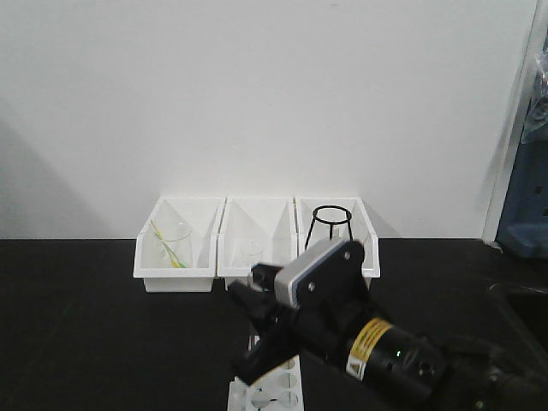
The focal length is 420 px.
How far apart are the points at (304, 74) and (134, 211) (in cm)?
50.7
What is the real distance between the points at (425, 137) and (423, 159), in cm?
5.1
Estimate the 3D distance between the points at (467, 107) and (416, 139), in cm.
12.3
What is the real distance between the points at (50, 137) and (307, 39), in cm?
59.7
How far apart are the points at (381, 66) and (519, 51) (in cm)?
27.6
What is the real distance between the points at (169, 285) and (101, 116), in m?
0.40
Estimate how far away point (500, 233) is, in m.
1.00
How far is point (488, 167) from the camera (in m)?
0.97
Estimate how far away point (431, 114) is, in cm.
92.1
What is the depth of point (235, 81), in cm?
88.6
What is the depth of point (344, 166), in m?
0.96
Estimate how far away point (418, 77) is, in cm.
88.8
